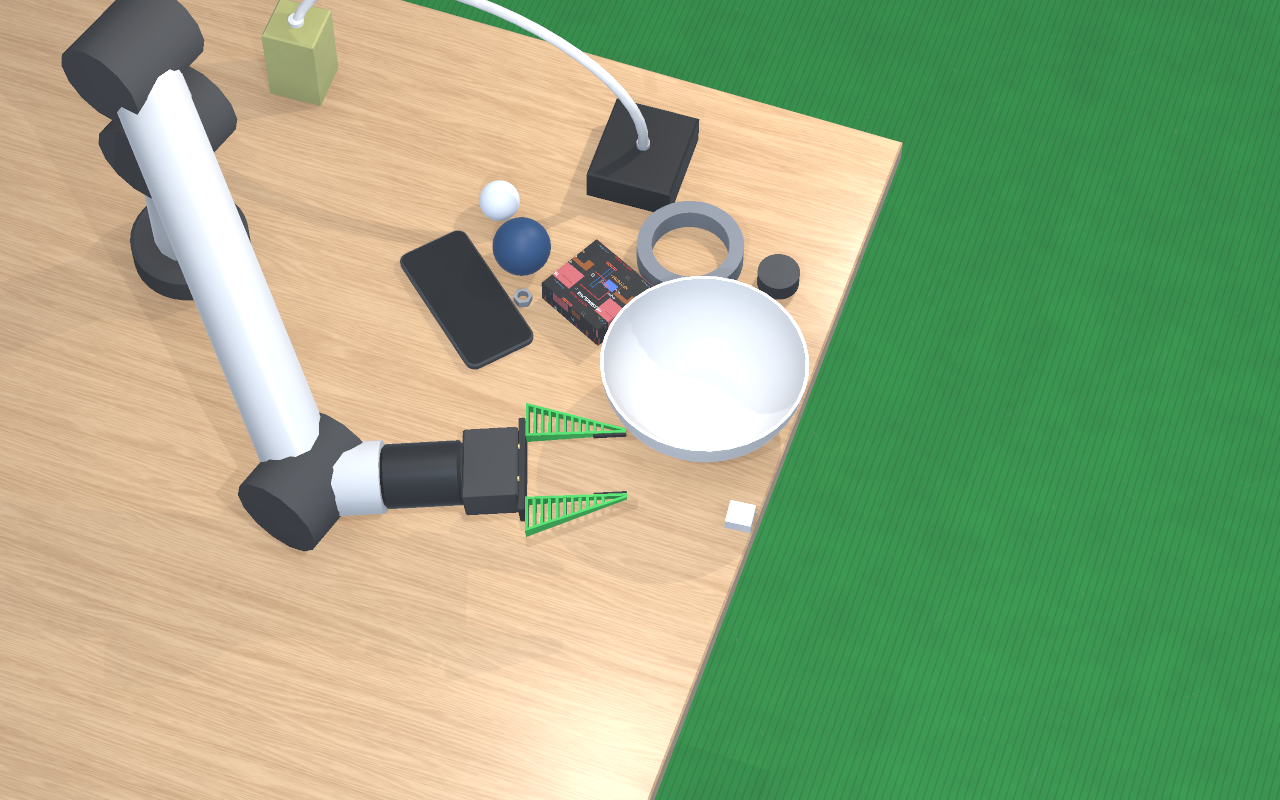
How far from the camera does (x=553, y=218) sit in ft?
9.666

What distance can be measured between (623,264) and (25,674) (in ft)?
2.251

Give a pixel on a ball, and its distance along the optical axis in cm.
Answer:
(521,246), 286.5 cm

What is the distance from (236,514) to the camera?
2.763m

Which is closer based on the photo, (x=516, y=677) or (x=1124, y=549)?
(x=516, y=677)

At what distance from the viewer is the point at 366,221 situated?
9.653 ft

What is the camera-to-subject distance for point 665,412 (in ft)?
9.259

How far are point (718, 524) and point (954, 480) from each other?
3.681 ft

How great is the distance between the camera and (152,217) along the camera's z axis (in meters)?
2.834

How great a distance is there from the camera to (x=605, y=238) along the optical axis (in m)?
2.934

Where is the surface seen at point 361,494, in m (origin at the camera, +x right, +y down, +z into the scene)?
(-0.251, 0.085, 2.687)

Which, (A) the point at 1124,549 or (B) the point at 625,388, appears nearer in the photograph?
(B) the point at 625,388

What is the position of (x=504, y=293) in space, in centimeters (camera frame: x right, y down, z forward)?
(-13.1, -10.3, 288.8)

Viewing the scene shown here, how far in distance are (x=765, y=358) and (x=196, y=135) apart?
0.576m

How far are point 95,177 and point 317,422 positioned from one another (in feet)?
1.435

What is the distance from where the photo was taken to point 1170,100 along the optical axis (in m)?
4.167

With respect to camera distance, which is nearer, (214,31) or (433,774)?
(433,774)

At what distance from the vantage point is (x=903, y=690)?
12.051ft
